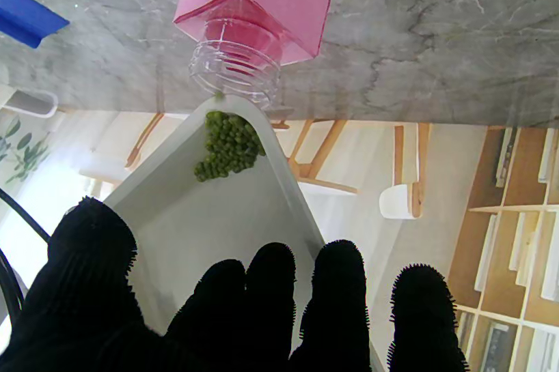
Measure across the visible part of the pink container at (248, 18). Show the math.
Physical size ≈ 7.3 cm
Edge pixels: (179, 2), (321, 35)
Size in pixels = sqrt((321 - 179)^2 + (35 - 2)^2) = 146 px
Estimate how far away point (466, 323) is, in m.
0.37
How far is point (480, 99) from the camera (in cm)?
39.3
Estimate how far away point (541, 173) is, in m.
0.40
